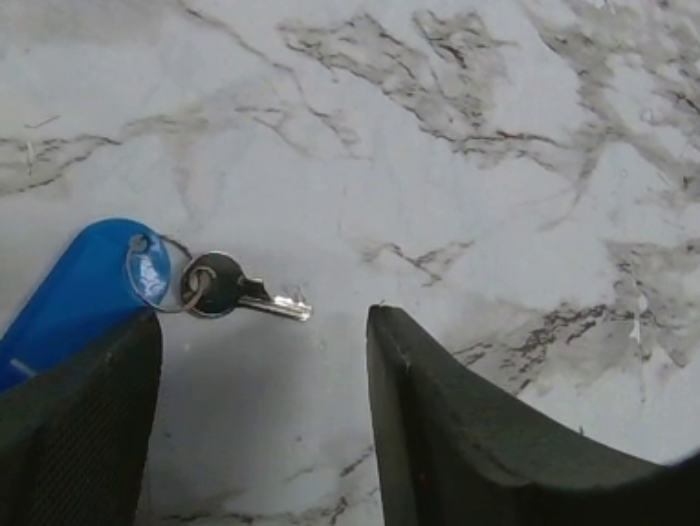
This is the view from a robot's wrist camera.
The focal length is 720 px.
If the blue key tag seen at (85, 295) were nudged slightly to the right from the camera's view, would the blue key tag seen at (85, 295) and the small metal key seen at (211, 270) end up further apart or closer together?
closer together
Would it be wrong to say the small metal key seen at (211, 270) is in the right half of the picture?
yes
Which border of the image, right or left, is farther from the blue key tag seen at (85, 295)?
right
